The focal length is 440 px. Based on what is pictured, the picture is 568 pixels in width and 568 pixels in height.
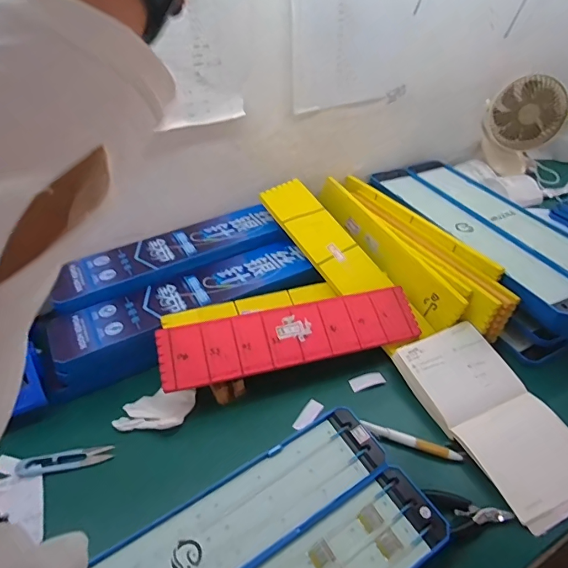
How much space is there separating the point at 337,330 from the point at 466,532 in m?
0.268

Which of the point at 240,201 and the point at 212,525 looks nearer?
the point at 212,525

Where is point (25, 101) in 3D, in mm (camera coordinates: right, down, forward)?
(-81, -57, 139)

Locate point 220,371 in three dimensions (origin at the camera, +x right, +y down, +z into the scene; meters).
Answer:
(-0.078, 0.107, 0.553)

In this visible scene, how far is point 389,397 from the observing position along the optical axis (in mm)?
585

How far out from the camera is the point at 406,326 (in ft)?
2.053

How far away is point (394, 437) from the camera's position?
1.724ft

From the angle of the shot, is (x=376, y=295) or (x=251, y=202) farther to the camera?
(x=251, y=202)

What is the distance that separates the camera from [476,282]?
0.625 meters

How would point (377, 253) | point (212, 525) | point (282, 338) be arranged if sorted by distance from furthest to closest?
point (377, 253) → point (282, 338) → point (212, 525)

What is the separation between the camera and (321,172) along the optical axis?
813 mm

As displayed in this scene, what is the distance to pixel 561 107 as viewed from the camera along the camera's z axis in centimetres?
88.8

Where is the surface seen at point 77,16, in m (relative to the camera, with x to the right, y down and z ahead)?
(-0.068, -0.089, 0.145)

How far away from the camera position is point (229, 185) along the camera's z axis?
0.739 metres

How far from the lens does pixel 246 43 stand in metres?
0.626

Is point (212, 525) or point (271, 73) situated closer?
point (212, 525)

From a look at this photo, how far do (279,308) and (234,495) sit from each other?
0.778ft

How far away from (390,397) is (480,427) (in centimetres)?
11.2

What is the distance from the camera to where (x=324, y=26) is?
0.678 metres

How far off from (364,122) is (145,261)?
0.471 m

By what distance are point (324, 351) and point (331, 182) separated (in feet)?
1.154

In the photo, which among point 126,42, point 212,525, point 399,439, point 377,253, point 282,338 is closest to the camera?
point 126,42

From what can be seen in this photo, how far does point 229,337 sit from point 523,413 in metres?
0.378
